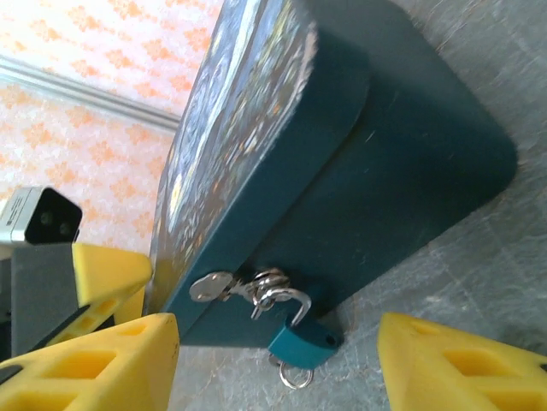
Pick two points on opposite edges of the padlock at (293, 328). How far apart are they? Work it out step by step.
True span: about 2.3 cm
Edges: (269, 349), (308, 316)
Span in the image = sqrt((308 - 269)^2 + (349 - 316)^2) = 51 px
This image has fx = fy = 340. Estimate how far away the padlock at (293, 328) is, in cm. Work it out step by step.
Distance from the camera = focal length * true span / span in the image = 340 * 2.3 / 51 = 15.3 cm
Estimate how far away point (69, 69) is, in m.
0.699
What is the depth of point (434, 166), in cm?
8.7
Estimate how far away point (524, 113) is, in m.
0.099
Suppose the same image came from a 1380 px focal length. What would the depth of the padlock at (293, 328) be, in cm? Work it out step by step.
Distance from the camera = focal length * true span / span in the image = 1380 * 2.3 / 51 = 62.2 cm
